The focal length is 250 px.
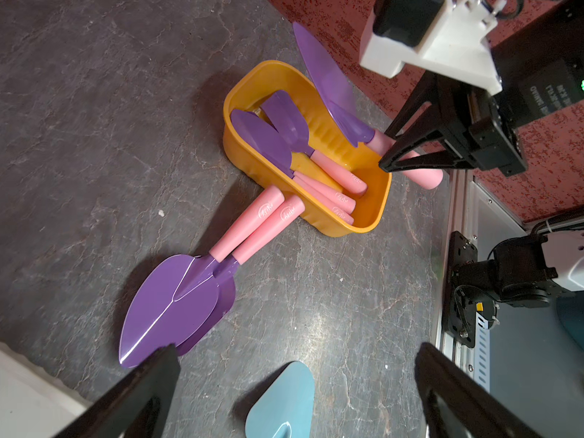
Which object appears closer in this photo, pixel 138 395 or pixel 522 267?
pixel 138 395

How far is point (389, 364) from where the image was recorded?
34.5cm

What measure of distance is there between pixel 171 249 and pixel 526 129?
70.4cm

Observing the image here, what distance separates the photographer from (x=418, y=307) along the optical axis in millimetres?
406

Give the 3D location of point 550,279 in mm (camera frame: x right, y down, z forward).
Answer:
(344, 76, 324)

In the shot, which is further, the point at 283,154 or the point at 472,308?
the point at 472,308

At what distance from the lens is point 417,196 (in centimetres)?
50.2

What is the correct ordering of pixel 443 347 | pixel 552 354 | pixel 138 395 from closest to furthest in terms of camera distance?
pixel 138 395, pixel 443 347, pixel 552 354

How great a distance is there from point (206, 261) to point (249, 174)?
0.398ft

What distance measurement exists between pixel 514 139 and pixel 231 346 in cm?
30.5

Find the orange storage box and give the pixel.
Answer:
(250, 160)

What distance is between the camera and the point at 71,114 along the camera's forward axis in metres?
0.270

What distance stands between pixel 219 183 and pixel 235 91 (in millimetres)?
106

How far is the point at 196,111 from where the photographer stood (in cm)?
33.9

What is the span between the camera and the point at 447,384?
0.075 meters

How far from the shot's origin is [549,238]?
0.340 metres

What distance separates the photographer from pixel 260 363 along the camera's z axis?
0.274 m

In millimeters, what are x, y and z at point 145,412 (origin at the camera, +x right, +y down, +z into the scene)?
(-48, 59, 81)
